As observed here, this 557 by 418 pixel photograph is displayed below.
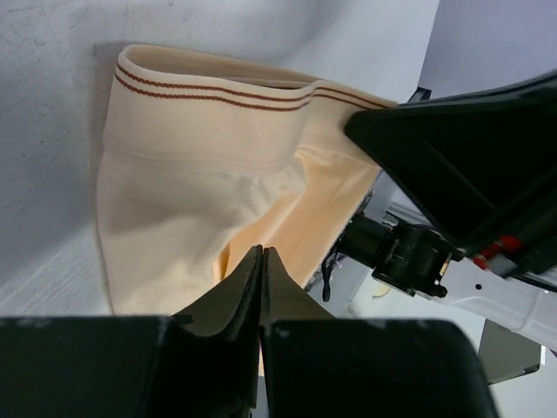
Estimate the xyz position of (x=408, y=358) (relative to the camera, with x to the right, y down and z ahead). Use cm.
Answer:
(1.2, 1.3, 3.1)

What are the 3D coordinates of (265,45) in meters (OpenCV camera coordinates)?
(-0.006, -0.090, 0.187)

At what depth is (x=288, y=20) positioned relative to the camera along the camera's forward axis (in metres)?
0.194

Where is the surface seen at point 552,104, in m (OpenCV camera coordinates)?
(0.095, -0.036, 0.116)

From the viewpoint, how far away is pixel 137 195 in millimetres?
148

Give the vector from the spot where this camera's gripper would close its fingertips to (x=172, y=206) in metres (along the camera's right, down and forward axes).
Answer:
(-0.042, -0.019, 0.007)

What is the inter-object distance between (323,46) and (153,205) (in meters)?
0.165

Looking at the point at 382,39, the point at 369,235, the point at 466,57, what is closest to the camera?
the point at 382,39

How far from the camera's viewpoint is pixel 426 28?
17.08 inches

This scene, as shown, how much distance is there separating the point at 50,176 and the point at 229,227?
0.078 metres

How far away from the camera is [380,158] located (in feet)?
0.536

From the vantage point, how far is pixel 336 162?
0.184 meters

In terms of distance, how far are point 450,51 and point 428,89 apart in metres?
0.071

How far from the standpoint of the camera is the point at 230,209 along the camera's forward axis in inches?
6.39

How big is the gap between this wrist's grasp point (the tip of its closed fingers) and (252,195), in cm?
2.7

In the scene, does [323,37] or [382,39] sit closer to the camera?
[323,37]

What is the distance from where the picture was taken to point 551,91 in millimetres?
114

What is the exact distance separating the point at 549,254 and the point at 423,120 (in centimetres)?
7.0

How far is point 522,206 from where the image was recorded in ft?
0.417

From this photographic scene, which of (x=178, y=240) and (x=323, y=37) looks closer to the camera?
(x=178, y=240)

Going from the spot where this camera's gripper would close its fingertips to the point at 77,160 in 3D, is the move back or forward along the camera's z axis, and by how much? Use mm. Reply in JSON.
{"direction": "back", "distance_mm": 25}

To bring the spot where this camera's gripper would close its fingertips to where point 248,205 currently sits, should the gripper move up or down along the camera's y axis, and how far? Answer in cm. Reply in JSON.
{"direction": "up", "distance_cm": 1.9}

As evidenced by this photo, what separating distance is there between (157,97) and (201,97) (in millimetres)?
14

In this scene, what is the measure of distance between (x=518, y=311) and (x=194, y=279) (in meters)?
0.343

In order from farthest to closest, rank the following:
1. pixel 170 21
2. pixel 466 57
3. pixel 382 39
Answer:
pixel 466 57, pixel 382 39, pixel 170 21

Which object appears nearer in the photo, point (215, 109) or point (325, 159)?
point (215, 109)

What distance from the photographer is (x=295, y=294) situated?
91 mm
